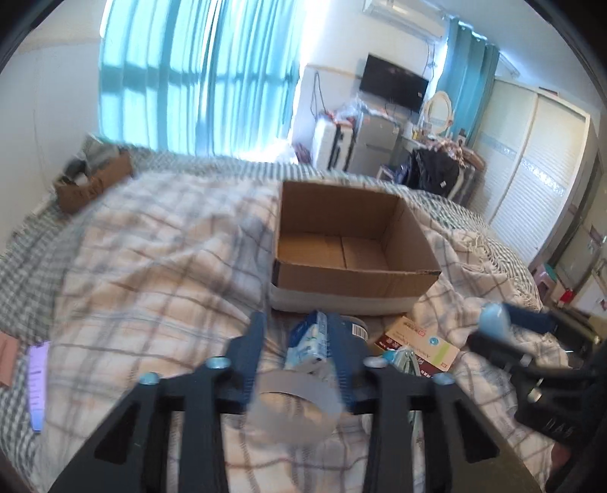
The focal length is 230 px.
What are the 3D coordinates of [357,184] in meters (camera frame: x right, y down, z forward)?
(0.157, -0.188, 0.548)

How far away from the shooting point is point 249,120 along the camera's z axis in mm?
2039

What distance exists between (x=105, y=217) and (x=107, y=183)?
225mm

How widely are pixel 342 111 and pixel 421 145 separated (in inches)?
32.34

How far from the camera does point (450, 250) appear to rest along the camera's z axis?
1.370ft

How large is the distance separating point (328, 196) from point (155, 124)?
1.316m

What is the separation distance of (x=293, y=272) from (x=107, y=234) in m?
0.310

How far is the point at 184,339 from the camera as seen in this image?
200 mm

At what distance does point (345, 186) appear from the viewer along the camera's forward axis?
37.4 cm

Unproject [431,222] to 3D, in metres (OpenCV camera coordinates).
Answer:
(0.325, -0.088, 0.483)

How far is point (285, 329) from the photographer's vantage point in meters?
0.299

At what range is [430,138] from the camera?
1.915 meters

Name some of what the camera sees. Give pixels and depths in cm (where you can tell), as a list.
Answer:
- plaid blanket (152,273): 24.5 cm
- open cardboard box (351,243): 43.9 cm
- white tape roll (294,413)

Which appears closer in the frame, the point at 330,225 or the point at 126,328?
the point at 126,328

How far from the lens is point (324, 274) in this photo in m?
0.249

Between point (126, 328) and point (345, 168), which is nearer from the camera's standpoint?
point (126, 328)

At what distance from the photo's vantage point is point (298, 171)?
0.623 meters

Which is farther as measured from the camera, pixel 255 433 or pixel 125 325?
pixel 125 325
